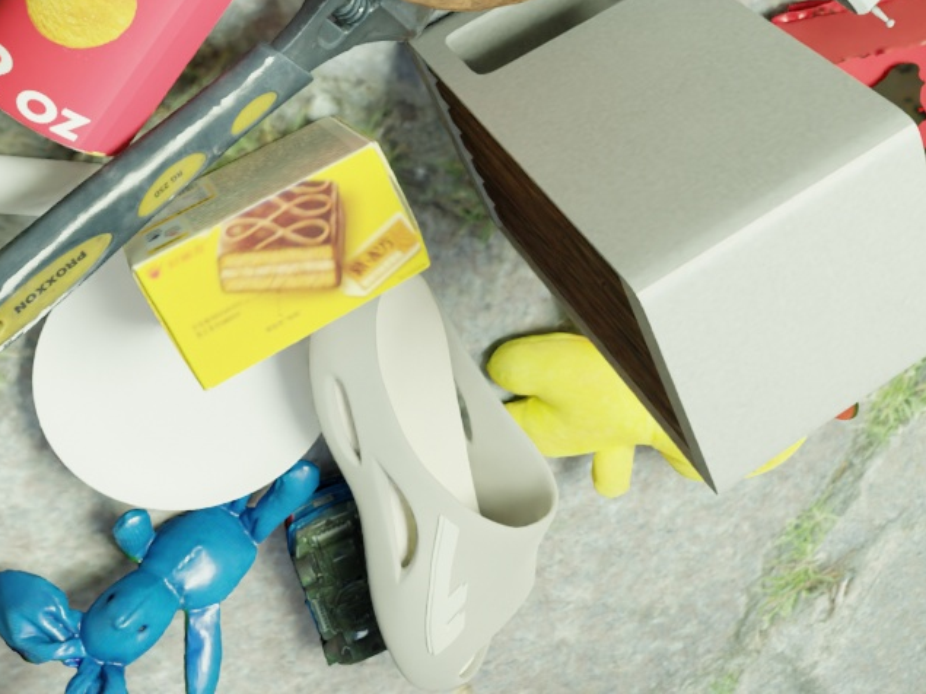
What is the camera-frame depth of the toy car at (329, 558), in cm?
70.6
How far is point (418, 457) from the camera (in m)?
0.626
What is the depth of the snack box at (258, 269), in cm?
56.4
